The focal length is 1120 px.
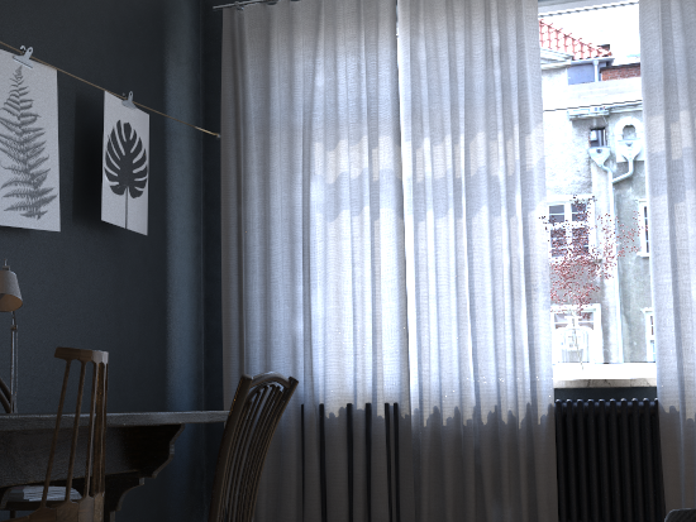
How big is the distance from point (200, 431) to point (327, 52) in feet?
6.61

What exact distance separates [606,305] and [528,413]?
70cm

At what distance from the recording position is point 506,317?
5.12 metres

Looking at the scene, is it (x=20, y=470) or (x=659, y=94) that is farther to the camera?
(x=659, y=94)

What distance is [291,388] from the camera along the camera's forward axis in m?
2.83

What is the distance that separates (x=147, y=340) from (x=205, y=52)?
1.68m

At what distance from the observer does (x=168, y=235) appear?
5494 millimetres

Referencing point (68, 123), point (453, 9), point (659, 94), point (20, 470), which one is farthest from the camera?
point (453, 9)

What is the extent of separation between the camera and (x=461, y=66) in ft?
17.5

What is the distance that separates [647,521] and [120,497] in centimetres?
271

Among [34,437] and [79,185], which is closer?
[34,437]

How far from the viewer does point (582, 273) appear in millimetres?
5434

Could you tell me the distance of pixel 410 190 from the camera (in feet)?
17.5

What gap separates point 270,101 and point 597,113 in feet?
5.25

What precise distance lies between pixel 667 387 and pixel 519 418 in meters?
0.64

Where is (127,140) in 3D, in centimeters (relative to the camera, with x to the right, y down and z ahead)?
(-98, -53, 493)

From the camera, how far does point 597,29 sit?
5.54m

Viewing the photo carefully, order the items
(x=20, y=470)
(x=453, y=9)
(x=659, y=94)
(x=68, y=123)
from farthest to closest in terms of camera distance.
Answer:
(x=453, y=9)
(x=659, y=94)
(x=68, y=123)
(x=20, y=470)

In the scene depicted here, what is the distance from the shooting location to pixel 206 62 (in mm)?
5962

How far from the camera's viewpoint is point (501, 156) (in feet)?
17.1

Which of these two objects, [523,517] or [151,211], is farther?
[151,211]

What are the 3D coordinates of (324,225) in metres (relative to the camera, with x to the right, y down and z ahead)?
(-0.12, -0.17, 5.47)

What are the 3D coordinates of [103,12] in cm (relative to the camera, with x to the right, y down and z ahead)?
(-111, -113, 501)
